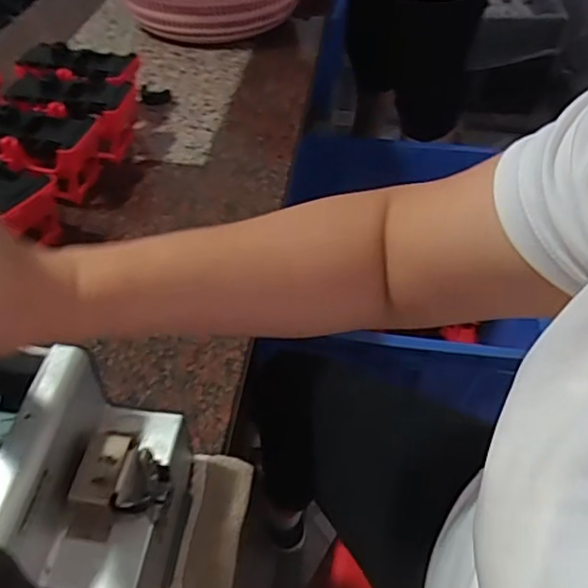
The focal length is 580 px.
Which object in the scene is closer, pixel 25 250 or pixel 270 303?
pixel 25 250

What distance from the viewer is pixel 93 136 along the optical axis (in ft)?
2.147

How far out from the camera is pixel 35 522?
1.117ft

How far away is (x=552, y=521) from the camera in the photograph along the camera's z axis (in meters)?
0.215

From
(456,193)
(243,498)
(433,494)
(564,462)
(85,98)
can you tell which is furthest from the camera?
(433,494)

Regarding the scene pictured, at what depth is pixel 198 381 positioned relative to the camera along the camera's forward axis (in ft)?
1.713

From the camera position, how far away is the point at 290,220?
13.41 inches

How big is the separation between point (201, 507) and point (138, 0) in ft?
2.740

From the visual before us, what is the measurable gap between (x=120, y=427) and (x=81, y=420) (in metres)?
0.026

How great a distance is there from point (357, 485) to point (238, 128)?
1.728ft

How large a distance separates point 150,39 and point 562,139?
0.914 m

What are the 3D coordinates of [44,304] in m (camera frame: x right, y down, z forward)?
(-0.107, 0.004, 0.244)

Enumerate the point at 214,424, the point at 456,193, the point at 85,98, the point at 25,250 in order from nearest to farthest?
1. the point at 25,250
2. the point at 456,193
3. the point at 214,424
4. the point at 85,98

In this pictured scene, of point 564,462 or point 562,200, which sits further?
point 562,200

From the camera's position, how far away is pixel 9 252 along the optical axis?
0.752 feet

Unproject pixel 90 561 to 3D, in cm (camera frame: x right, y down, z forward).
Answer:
(-11.8, 15.4, 33.5)

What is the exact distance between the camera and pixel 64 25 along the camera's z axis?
44.22 inches

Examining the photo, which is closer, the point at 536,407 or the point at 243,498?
the point at 536,407

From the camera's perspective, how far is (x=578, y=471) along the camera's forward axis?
21.1cm

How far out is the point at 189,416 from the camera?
0.498 metres

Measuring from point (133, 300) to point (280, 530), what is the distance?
914 millimetres

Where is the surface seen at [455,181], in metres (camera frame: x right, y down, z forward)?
(0.090, -0.063, 0.332)

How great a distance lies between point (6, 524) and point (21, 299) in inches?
5.16
